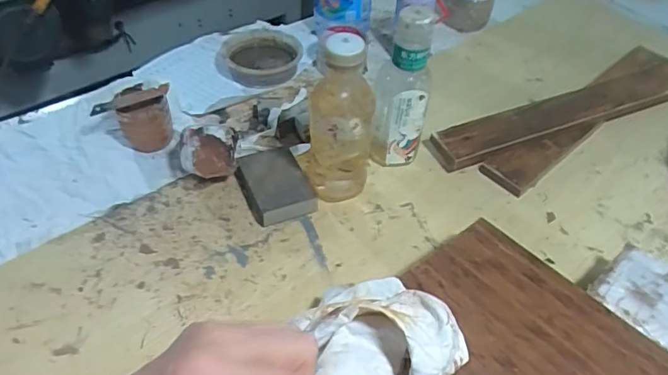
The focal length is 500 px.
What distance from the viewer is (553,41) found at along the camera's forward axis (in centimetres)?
90.3

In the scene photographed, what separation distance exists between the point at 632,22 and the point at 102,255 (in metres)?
1.019

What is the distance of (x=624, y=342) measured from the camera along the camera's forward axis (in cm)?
45.1

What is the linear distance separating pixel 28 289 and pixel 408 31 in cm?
47.5

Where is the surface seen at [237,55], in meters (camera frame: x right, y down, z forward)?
(-0.153, -0.209, 0.801)

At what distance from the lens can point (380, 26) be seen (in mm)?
879

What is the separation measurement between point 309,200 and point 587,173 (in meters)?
0.382

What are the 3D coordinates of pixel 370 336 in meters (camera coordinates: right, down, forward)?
(0.028, 0.115, 0.388)

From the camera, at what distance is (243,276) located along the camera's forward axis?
541 millimetres

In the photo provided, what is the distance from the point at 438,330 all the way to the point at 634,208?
398 mm

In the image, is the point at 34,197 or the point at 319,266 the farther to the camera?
the point at 34,197

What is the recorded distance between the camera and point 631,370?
1.419 ft

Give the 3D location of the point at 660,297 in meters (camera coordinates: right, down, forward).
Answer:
(0.314, 0.106, 0.486)

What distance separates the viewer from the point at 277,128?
0.682 m

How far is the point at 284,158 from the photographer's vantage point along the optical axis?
63.2 centimetres

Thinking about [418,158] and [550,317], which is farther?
[418,158]

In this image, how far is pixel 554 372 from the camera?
42.9 centimetres

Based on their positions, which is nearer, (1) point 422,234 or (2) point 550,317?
(2) point 550,317

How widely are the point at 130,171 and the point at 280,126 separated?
0.671 feet

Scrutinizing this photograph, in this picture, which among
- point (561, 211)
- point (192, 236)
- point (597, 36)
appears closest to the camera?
point (192, 236)

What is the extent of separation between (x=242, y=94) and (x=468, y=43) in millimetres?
402

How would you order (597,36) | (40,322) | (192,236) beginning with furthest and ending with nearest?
(597,36) → (192,236) → (40,322)

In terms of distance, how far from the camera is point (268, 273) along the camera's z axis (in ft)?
1.790
